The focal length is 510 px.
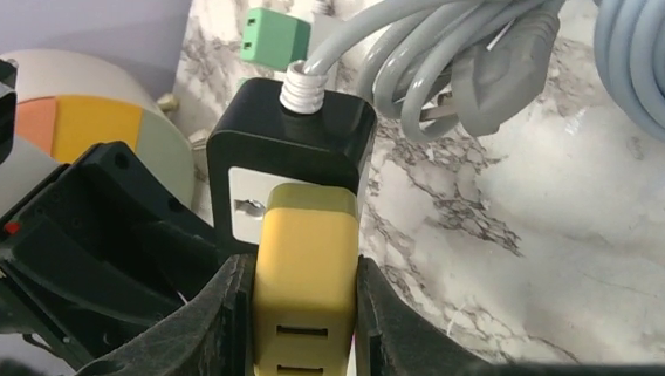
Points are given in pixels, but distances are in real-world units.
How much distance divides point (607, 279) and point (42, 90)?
0.504 m

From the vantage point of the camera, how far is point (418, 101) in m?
0.178

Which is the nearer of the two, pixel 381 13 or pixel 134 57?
pixel 381 13

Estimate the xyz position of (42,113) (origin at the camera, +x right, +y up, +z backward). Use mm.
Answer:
(-272, 70, -471)

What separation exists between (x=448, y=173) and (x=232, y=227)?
0.637 ft

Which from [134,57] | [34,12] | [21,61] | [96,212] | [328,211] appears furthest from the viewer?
[134,57]

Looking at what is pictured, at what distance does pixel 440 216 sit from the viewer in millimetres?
339

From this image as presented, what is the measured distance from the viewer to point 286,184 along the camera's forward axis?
15.2 centimetres

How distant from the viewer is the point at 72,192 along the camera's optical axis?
0.224m

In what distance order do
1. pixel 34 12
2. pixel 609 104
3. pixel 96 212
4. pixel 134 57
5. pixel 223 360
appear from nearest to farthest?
pixel 223 360
pixel 96 212
pixel 609 104
pixel 34 12
pixel 134 57

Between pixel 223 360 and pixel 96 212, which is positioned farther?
pixel 96 212

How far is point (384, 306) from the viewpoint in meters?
0.103

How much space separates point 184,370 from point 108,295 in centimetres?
14.5

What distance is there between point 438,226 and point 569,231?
0.292 ft

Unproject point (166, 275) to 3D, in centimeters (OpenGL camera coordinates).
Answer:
(-8.4, -4.5, -25.5)

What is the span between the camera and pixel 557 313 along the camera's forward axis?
0.275 metres

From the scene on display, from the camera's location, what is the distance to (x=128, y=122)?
0.521 m

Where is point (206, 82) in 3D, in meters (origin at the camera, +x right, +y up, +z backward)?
(-0.155, 0.129, -0.625)

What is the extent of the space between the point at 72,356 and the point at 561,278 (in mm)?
247

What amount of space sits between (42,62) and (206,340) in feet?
1.906

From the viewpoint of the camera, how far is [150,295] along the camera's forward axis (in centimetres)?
21.0

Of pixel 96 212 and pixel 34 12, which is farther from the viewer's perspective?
pixel 34 12

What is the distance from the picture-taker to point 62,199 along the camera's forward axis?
0.718ft
